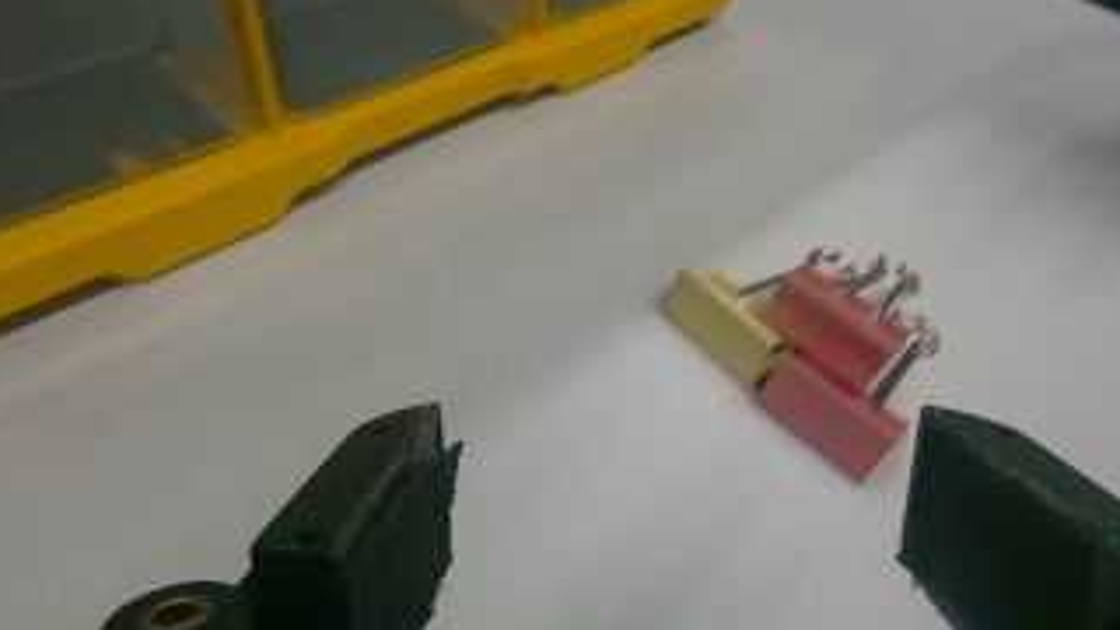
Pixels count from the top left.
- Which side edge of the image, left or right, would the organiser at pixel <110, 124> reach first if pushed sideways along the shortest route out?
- left
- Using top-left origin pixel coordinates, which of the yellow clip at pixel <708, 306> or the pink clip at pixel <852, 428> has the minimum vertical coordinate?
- the yellow clip
